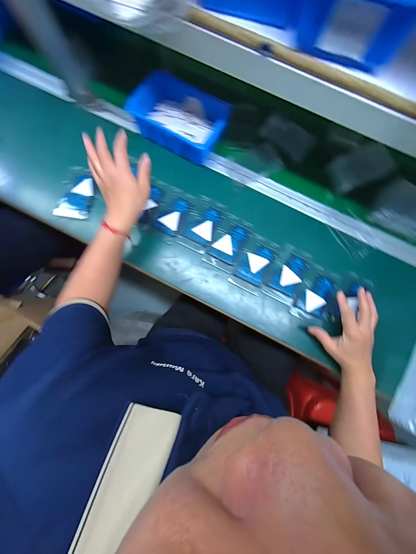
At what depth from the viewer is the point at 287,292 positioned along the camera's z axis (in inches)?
16.98

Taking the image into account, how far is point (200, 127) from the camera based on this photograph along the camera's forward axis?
451 mm

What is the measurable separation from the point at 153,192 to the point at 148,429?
17.36 inches

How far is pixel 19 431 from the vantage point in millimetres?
138

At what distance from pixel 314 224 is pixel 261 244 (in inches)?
5.67

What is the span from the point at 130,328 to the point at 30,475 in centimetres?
56.2

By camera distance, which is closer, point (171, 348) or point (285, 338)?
point (171, 348)

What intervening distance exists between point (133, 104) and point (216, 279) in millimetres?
427

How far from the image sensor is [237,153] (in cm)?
48.2

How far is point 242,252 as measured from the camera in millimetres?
446

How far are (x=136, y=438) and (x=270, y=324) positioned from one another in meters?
0.347

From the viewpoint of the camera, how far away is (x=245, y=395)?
26.4 centimetres

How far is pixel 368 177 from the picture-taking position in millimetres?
464

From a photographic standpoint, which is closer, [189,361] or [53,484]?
[53,484]

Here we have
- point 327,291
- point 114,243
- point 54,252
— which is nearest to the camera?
point 114,243

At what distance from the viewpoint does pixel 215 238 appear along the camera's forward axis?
449mm

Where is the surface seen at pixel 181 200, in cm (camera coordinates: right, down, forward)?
(-6.3, -18.0, 46.1)

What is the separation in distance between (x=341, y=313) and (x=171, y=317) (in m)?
0.402

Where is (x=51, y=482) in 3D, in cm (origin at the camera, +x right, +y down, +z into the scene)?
(-10.1, 13.3, 12.6)

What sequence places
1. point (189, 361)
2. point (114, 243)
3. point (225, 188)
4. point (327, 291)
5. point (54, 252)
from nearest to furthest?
point (189, 361) → point (114, 243) → point (327, 291) → point (225, 188) → point (54, 252)

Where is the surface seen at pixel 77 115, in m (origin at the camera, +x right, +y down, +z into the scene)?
(-0.429, -0.534, 0.646)

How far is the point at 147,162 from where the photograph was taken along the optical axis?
0.359m

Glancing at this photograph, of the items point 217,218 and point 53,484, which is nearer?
point 53,484
